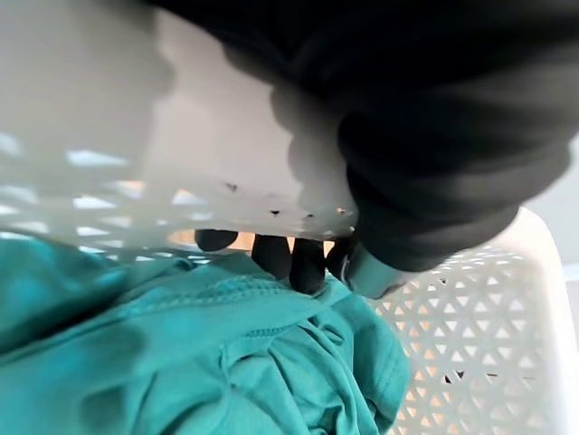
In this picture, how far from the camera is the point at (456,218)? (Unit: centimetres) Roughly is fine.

6 cm.

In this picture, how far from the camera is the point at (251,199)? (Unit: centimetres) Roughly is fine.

7 cm.

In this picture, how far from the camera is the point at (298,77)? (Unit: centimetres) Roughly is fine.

5 cm.

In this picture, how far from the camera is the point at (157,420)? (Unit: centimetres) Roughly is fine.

10 cm.

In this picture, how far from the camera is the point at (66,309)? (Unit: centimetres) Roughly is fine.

10 cm.

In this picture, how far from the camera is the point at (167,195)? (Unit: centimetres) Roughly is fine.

7 cm.

